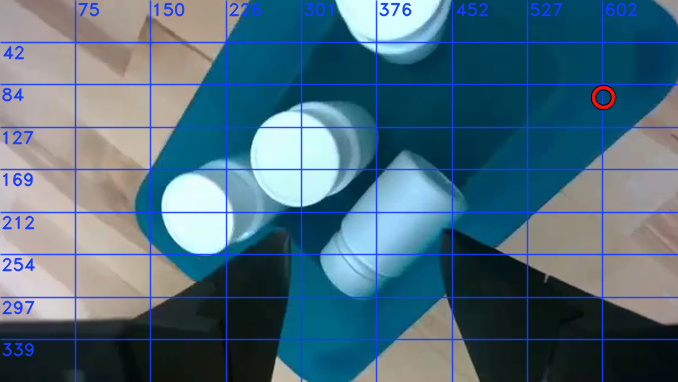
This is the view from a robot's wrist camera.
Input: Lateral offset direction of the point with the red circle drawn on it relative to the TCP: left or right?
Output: I'd say right.
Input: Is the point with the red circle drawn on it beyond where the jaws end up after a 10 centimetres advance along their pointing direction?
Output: No
